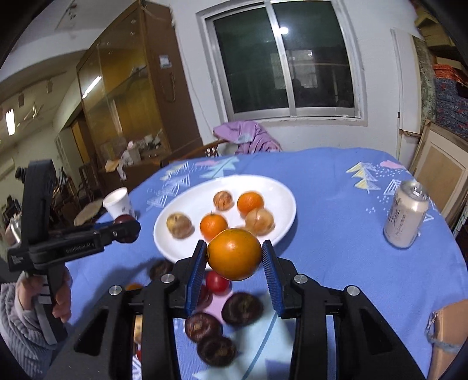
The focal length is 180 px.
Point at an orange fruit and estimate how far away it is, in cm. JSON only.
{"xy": [234, 253], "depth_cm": 10.6}
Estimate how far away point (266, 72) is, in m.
1.168
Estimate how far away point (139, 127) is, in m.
1.318
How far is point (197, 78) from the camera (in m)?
1.222
